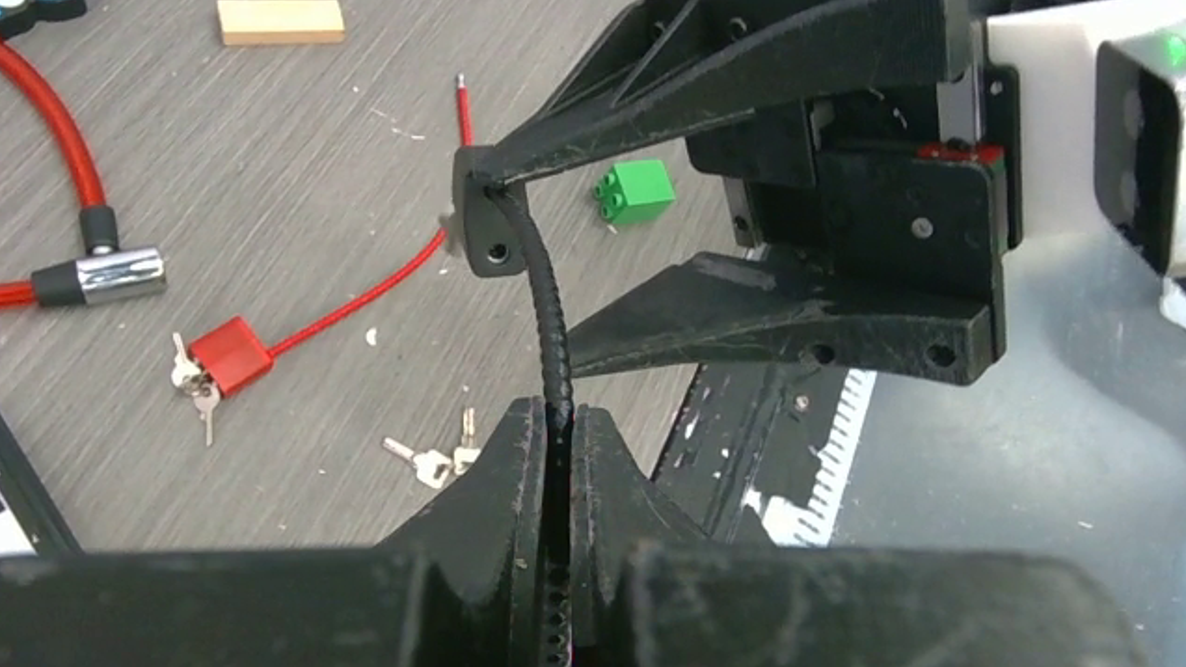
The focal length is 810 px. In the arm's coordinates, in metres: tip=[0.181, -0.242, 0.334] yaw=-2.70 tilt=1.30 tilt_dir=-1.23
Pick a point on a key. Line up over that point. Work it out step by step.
Key: pixel (432, 466)
Going straight down, the gripper lands at: (358, 576)
Gap right in the picture ~ 0.036 m
Gap up in the picture ~ 0.062 m
Picture right, in the arm's axes = (cos(yaw), sin(yaw)) = (cos(-2.70), sin(-2.70)) = (-0.904, -0.427)
Picture up, in the arm's axes = (-sin(yaw), cos(yaw)) = (0.427, -0.904)
Move = gap right * picture right + gap up * picture up = 0.036 * (-0.904, -0.427) + 0.062 * (0.427, -0.904) = (-0.006, -0.071) m
Target = tip + move = (0.181, -0.242) + (-0.006, -0.071) = (0.175, -0.313) m
Distance to move = sqrt((-0.006)**2 + (-0.071)**2) = 0.071 m
Already lined up (within 0.02 m)? 0.071 >= 0.02, so no
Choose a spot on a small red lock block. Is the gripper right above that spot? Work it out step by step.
Small red lock block: pixel (229, 354)
Going straight down, the gripper lands at: (358, 576)
Gap right in the picture ~ -0.079 m
Gap up in the picture ~ 0.107 m
Picture right, in the arm's axes = (cos(yaw), sin(yaw)) = (cos(-2.70), sin(-2.70)) = (-0.904, -0.427)
Picture up, in the arm's axes = (-sin(yaw), cos(yaw)) = (0.427, -0.904)
Move = gap right * picture right + gap up * picture up = -0.079 * (-0.904, -0.427) + 0.107 * (0.427, -0.904) = (0.117, -0.063) m
Target = tip + move = (0.181, -0.242) + (0.117, -0.063) = (0.298, -0.305) m
Distance to move = sqrt(0.117**2 + (-0.063)**2) = 0.133 m
Lined up (within 0.02 m)? 0.133 >= 0.02, so no
